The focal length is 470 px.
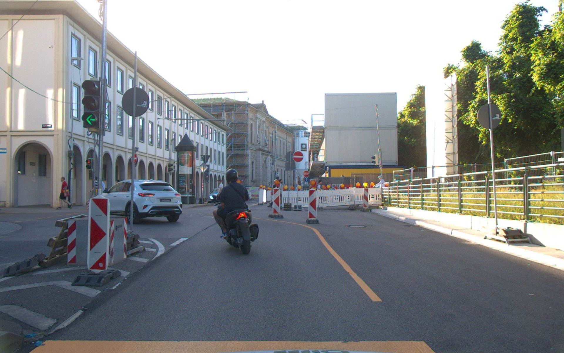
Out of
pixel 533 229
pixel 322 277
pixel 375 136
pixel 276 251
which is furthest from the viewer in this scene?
pixel 375 136

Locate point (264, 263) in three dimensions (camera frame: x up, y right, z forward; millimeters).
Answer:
(-1567, -396, 8665)

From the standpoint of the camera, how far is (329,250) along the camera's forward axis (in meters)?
10.2

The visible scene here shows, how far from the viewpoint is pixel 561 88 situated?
1842cm

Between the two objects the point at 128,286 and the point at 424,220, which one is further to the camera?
the point at 424,220

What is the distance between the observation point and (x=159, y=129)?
4897 centimetres

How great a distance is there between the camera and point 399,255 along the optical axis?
379 inches

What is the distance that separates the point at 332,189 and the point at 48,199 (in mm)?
19959

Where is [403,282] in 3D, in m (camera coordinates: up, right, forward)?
(-1.54, 1.75, 7.07)

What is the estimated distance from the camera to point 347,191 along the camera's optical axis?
2803 cm

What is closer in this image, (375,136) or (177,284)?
(177,284)

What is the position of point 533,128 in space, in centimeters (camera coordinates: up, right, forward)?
(222, 1267, 2430)

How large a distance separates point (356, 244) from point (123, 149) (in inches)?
1213

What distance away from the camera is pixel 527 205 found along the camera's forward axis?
11.2 metres

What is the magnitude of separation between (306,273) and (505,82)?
23354 mm

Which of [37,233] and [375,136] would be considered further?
[375,136]

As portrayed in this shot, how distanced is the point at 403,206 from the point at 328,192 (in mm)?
5663

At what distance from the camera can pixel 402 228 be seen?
15383mm

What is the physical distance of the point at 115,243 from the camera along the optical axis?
8.06m

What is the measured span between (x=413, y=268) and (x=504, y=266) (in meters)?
1.69

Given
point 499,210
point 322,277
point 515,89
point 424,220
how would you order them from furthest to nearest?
point 515,89
point 424,220
point 499,210
point 322,277

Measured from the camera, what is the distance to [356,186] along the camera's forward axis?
27.9 m

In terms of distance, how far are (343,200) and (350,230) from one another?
13.4 metres
